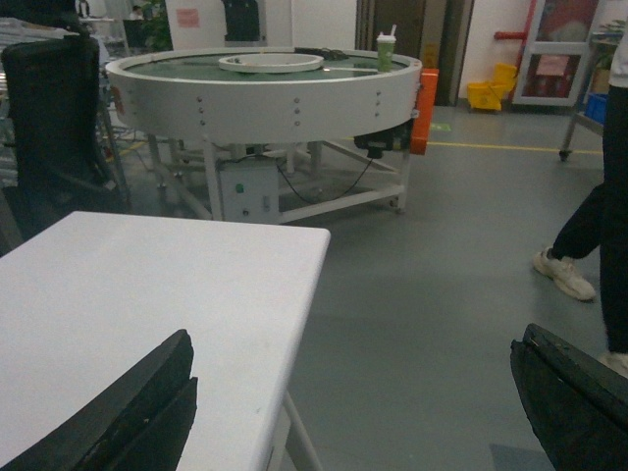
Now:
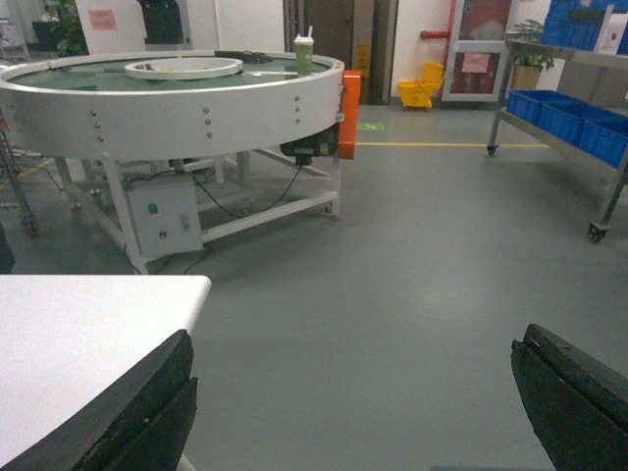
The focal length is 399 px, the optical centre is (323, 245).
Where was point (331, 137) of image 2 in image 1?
[404, 133]
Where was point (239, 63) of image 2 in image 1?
[321, 59]
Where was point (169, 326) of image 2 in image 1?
[304, 262]
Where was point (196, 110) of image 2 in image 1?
[288, 100]
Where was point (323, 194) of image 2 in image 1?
[391, 188]
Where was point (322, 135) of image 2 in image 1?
[396, 130]
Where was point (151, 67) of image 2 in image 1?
[239, 61]
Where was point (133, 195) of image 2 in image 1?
[224, 175]
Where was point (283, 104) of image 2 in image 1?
[365, 98]
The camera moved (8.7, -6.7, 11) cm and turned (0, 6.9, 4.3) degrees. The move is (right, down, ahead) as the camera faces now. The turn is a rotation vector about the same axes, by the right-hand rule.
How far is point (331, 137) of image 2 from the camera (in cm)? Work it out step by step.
Same point in image 1: (404, 133)
Lens distortion: small
With the camera's turn undone = (404, 133) rotated by (0, -6.9, -4.3) degrees = (347, 131)
Shift in x = 347 - 331 = 16 px
Pixels from centre = 347 - 323 = 24 px
Depth = (focal length * move right - pixels from centre * move ahead) / shift = (399 * 8.7 - 24 * 11) / 16 = (3471.3 - 264) / 16 = 3207.3 / 16 = 200.5 cm
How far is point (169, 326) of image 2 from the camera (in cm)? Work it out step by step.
Same point in image 1: (304, 262)
Lens distortion: small
With the camera's turn undone = (304, 262) rotated by (0, -6.9, -4.3) degrees = (257, 265)
Shift in x = 257 - 169 = 88 px
Pixels from centre = 257 - 323 = -66 px
Depth = (focal length * move right - pixels from centre * move ahead) / shift = (399 * 8.7 - (-66) * 11) / 88 = (3471.3 - (-726)) / 88 = 4197.3 / 88 = 47.7 cm
